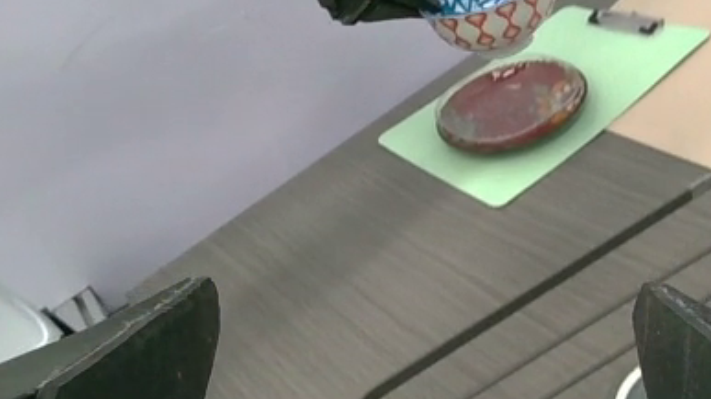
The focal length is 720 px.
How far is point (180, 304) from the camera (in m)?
0.128
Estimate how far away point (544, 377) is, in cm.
49.1
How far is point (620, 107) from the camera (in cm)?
69.7
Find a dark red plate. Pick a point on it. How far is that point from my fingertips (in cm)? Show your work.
Where the fingertips would meet: at (422, 303), depth: about 14.9 cm
Dark red plate: at (520, 102), depth: about 74.8 cm
Forward = object depth - fingertip depth = 74.8 - 14.9 = 59.9 cm
Right of the fingertips: about 9.1 cm
Down from the fingertips: about -13.6 cm
Total distance = sqrt(forward^2 + right^2 + down^2) = sqrt(59.9^2 + 9.1^2 + (-13.6)^2) = 62.1 cm
